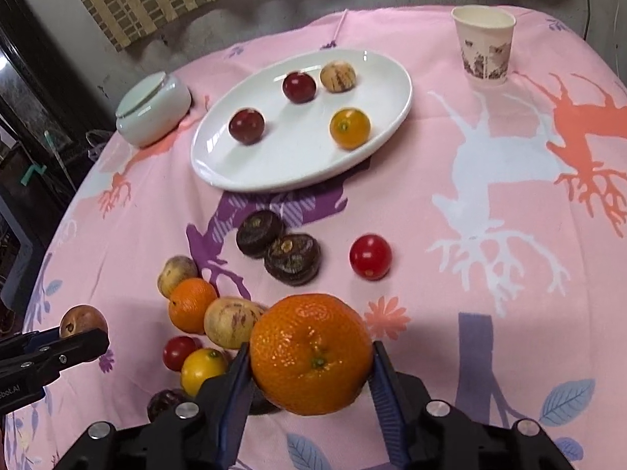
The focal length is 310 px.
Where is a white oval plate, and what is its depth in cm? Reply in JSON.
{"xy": [296, 151], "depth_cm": 30.6}
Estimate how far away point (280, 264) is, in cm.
23.0
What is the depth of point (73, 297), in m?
0.336
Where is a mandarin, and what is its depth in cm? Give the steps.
Pixel: (311, 346)
Edges: (250, 355), (372, 355)
Apparent span = 372 - 250 = 122 px
Real span ≈ 4.2 cm
Depth = focal length * real span / apparent span = 310 * 4.2 / 122 = 10.7 cm
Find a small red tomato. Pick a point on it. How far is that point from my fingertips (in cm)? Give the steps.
Where the fingertips would meet: at (317, 357), depth ≈ 12.9 cm
Small red tomato: at (370, 254), depth ≈ 20.9 cm
Forward = object depth - fingertip depth = 20.9 - 12.9 = 8.0 cm
Right of the fingertips ≈ 3.7 cm
Down from the fingertips ≈ -4.8 cm
Distance = sqrt(forward^2 + right^2 + down^2) = sqrt(8.0^2 + 3.7^2 + (-4.8)^2) = 10.0 cm
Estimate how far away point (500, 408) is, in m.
0.157
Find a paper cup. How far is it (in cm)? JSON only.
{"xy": [483, 27], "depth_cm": 20.1}
